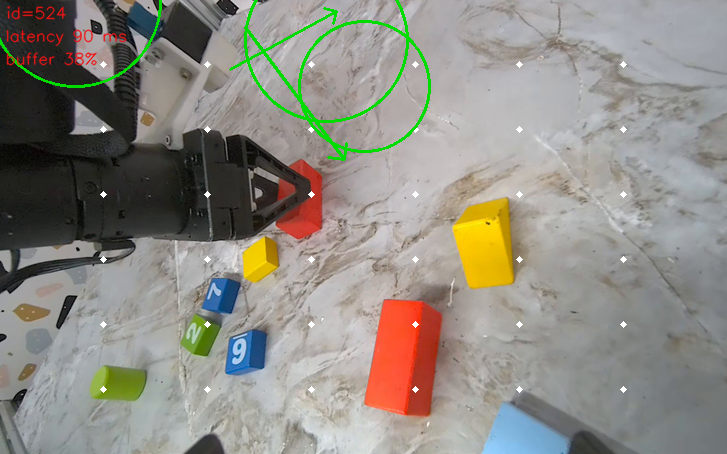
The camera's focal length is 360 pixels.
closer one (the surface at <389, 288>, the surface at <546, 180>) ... The surface at <546, 180>
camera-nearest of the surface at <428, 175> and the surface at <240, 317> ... The surface at <428, 175>
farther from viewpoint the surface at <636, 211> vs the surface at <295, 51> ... The surface at <295, 51>
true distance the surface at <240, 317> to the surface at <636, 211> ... 32.6 centimeters
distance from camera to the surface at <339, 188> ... 34.2 centimeters
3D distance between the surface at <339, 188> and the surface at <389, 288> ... 11.9 centimeters
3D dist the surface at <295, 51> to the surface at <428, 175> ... 32.6 centimeters
